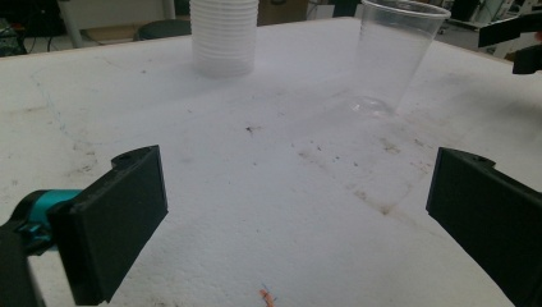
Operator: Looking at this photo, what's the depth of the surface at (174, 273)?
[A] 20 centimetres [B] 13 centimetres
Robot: B
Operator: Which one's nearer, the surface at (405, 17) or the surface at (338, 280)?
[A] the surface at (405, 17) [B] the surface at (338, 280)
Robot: B
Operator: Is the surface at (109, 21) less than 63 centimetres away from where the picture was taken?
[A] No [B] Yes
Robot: A
